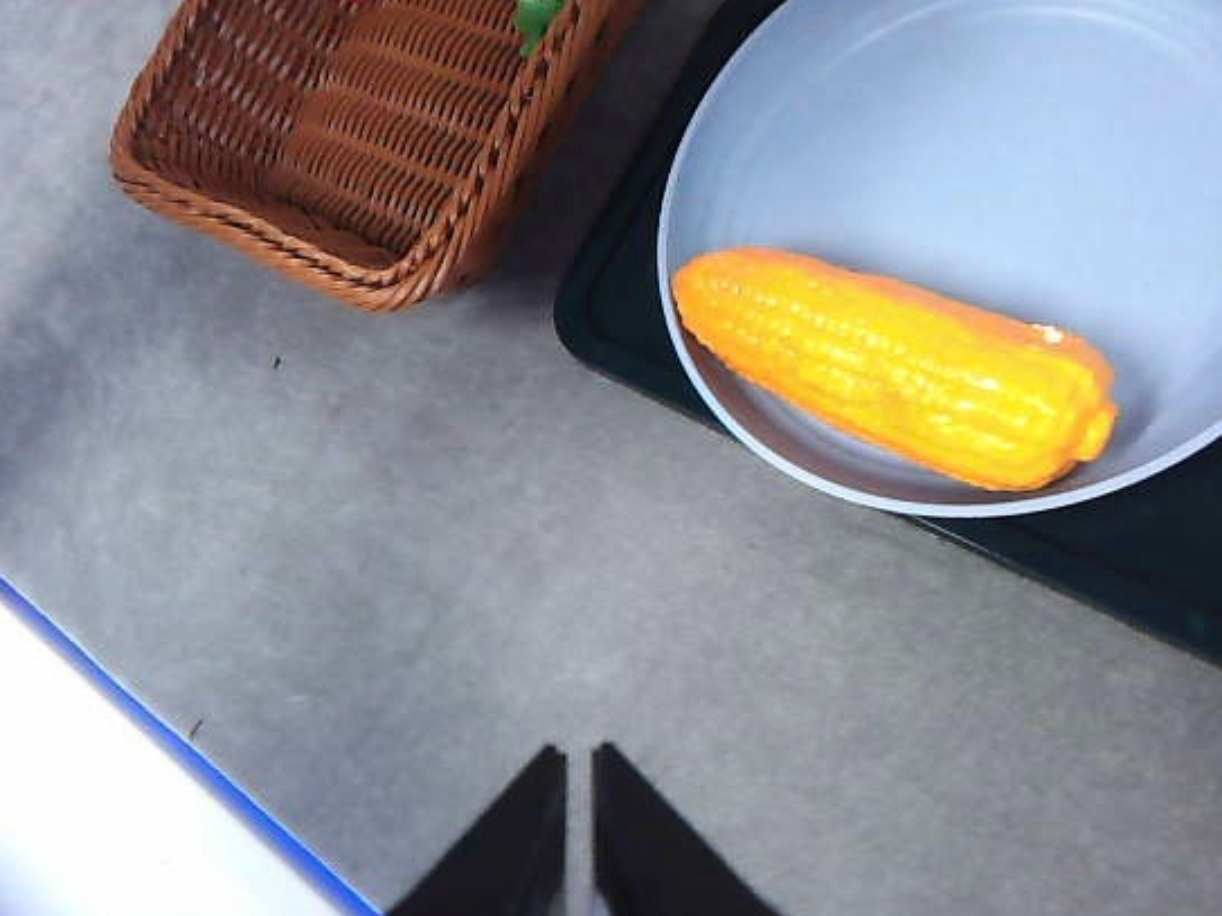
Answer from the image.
Nudging the corn so it sits further from the image's vertical centre line means moving it which way, right or left? Right
Suppose the left side of the image were blacked out. Would the part of the brown wicker basket near (x=358, y=145) be hidden? Yes
Which way, right or left, should you tell someone standing behind the camera and facing the same way to turn so the plate near (x=1038, y=156) is straight ahead? Right
